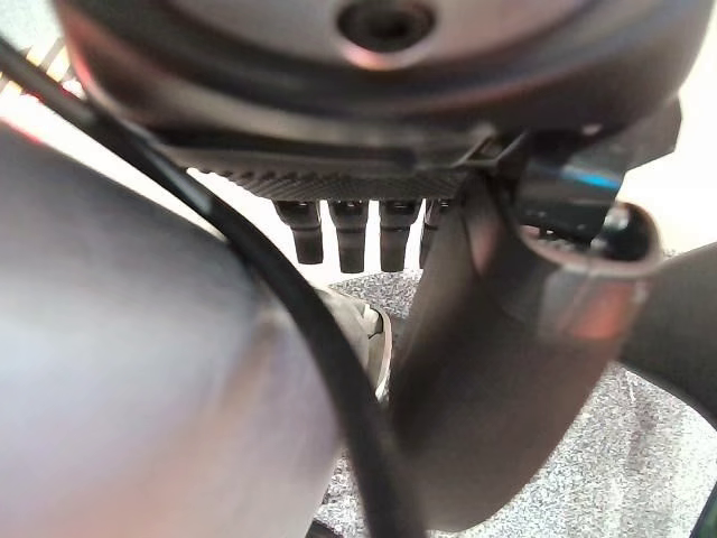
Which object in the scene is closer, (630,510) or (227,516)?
(227,516)

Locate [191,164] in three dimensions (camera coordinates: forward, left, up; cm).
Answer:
(6.8, 3.7, 2.4)

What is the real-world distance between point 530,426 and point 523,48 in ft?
0.234

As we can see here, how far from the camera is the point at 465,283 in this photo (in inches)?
2.67

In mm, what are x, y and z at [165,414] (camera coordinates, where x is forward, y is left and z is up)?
(57, 35, -22)

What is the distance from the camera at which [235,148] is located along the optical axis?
6.3 centimetres

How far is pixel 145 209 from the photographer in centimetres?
6.7

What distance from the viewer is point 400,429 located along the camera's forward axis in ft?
0.295

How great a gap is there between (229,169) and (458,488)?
0.095 meters

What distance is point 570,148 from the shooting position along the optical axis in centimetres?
5.7

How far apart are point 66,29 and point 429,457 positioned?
0.342ft

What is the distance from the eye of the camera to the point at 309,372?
0.086 meters

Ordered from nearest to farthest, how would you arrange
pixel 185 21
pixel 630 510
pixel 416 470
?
pixel 185 21, pixel 416 470, pixel 630 510

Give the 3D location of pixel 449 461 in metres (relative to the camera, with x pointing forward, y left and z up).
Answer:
(0.084, -0.018, -0.044)

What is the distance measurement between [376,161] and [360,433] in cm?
5.3

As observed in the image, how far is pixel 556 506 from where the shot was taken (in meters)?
0.460

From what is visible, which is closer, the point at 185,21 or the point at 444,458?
the point at 185,21

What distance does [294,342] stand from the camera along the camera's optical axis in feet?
0.269

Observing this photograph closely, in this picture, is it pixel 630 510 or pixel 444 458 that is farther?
pixel 630 510

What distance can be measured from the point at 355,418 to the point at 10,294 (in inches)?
2.22

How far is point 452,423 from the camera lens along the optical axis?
7.9 cm

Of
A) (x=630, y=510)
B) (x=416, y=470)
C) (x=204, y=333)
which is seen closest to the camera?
(x=204, y=333)

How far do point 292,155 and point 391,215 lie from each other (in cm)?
6.5
